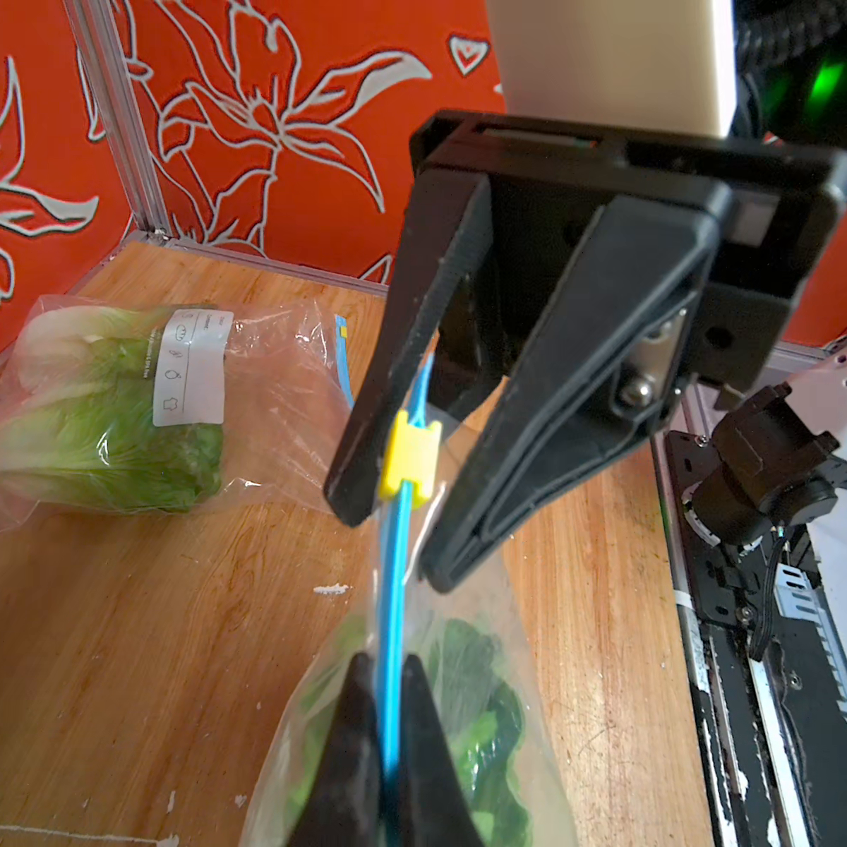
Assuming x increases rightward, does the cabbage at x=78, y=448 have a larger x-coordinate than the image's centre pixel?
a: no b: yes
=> a
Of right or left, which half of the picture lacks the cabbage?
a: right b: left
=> a
